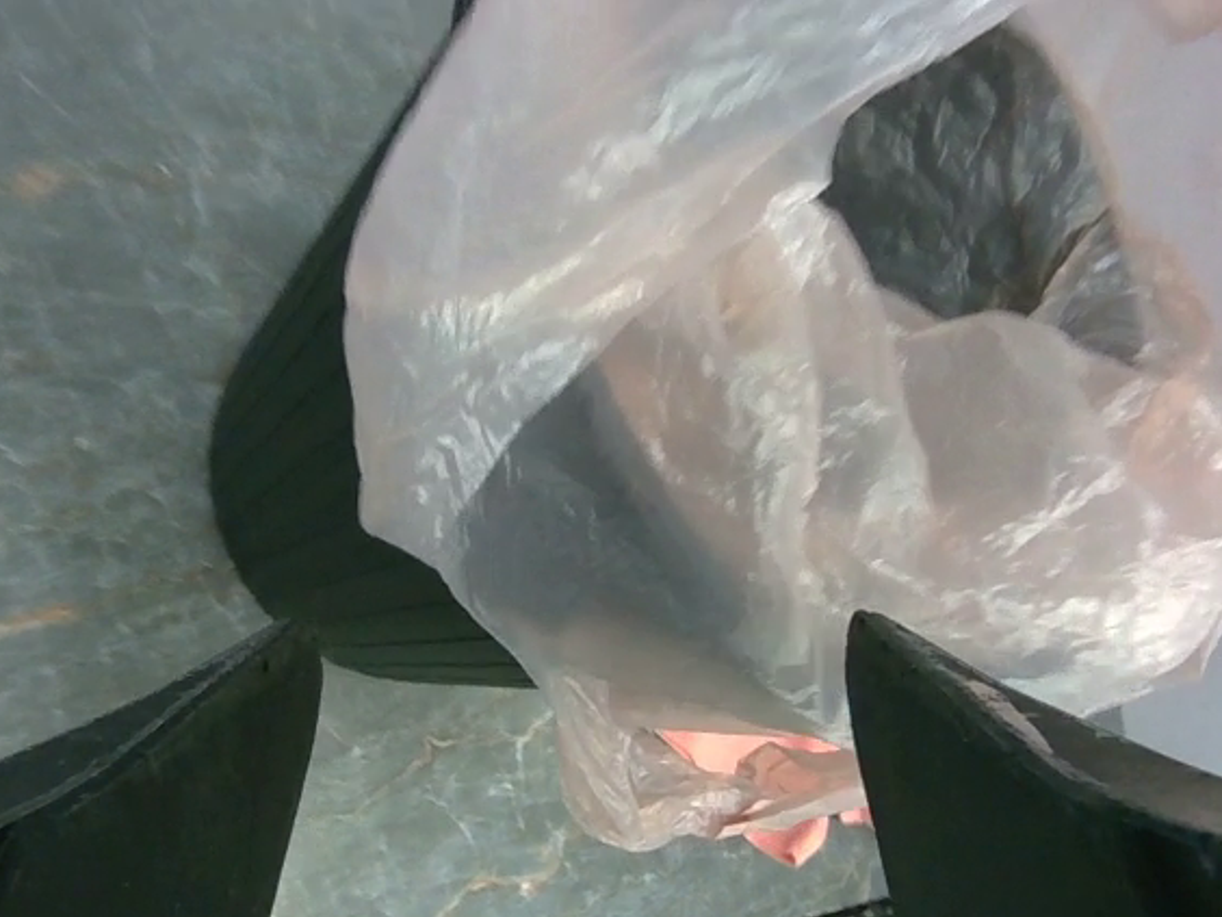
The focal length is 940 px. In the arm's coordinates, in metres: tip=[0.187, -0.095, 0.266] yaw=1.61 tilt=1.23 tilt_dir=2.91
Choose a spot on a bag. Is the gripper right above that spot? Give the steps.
Bag: at (785, 408)
Spot straight below the gripper: (173, 711)
Offset right in the picture ~ 0.030 m
Offset up in the picture ~ 0.039 m
Picture right, in the arm's axes = (cos(yaw), sin(yaw)) = (cos(1.61), sin(1.61)) = (-0.039, 0.999)
Picture up, in the arm's axes = (-sin(yaw), cos(yaw)) = (-0.999, -0.039)
Move = offset right * picture right + offset up * picture up = 0.030 * (-0.039, 0.999) + 0.039 * (-0.999, -0.039) = (-0.040, 0.028) m
Target = tip + move = (0.187, -0.095) + (-0.040, 0.028) = (0.147, -0.067) m
Length of the move = sqrt((-0.040)**2 + 0.028**2) = 0.049 m
Lined up (within 0.02 m)? 0.049 >= 0.02, so no
